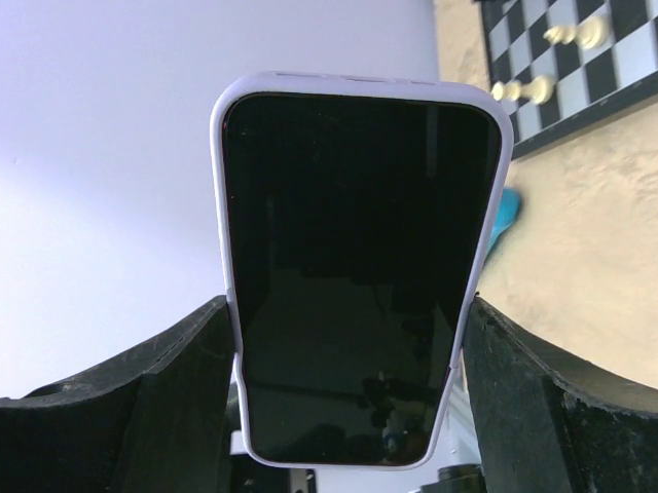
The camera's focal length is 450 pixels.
the surface at (114, 98) further from lens than the surface at (215, 419)
Write 1 for yes and 0 for no.

1

Depth reading at the phone @ (364, 267)? Roughly is fine. Reply in plain English.

The phone @ (364, 267) is at a depth of 13 cm.

depth of the surface at (285, 114)
Roughly is fine. Reply in plain English.

The surface at (285, 114) appears at a camera distance of 11 cm.

Compare the depth of the surface at (209, 420) and the surface at (531, 320); which is closer to the camera? Reply in plain English.

The surface at (209, 420) and the surface at (531, 320) differ in depth, and the closer of them is the surface at (209, 420).

Please identify which of the surface at (136, 459) and the surface at (459, 148) is nearest the camera. Reply in plain English.

Of the surface at (459, 148) and the surface at (136, 459), the one nearer the lens is the surface at (136, 459).

